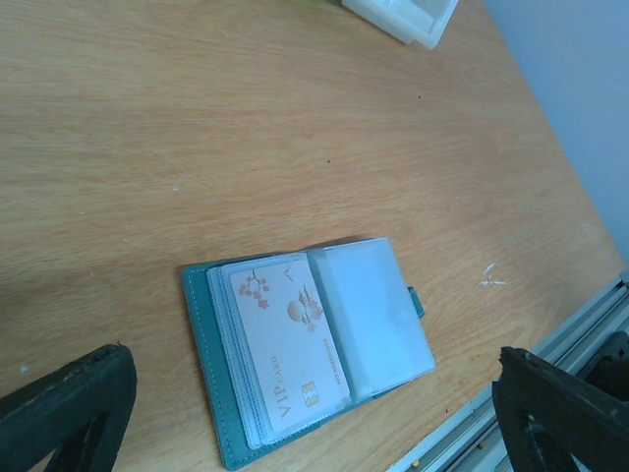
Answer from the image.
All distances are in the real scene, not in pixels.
straight-line distance the spot at (300, 68) to the spot at (600, 248) - 508 millimetres
farther from viewpoint the spot at (590, 284) vs the spot at (385, 182) - The spot at (590, 284)
lens-to-spot at (258, 165) distance - 267 millimetres
shallower of the spot at (600, 248) and the spot at (300, 68) - The spot at (300, 68)
